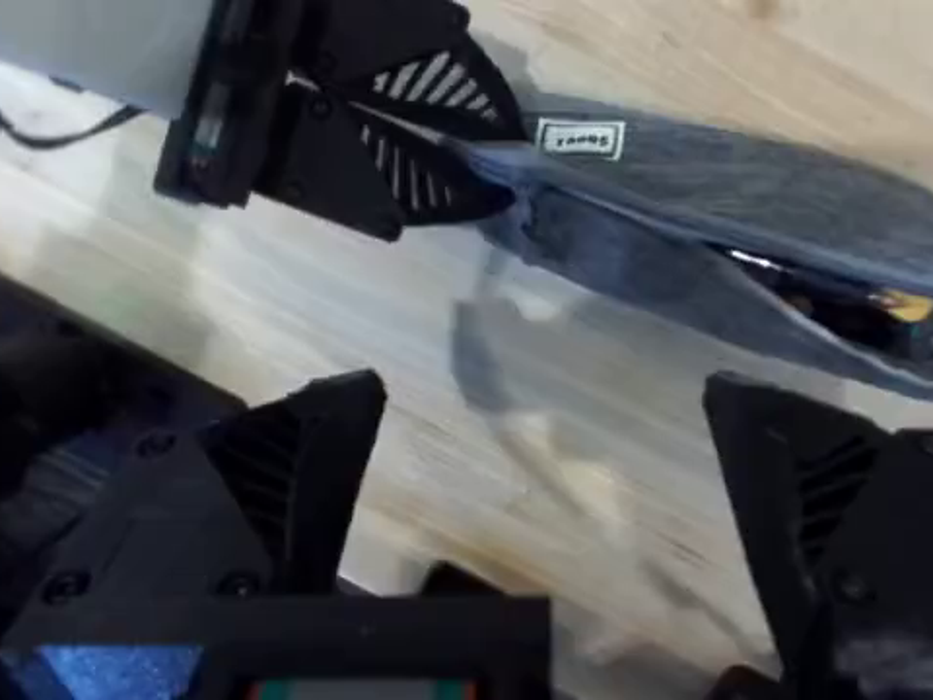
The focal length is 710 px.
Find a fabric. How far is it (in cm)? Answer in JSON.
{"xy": [615, 222], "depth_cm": 25.9}
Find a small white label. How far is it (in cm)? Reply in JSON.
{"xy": [562, 135], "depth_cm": 30.1}
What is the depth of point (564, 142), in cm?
29.9
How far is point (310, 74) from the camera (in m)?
0.237
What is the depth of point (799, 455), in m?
0.140
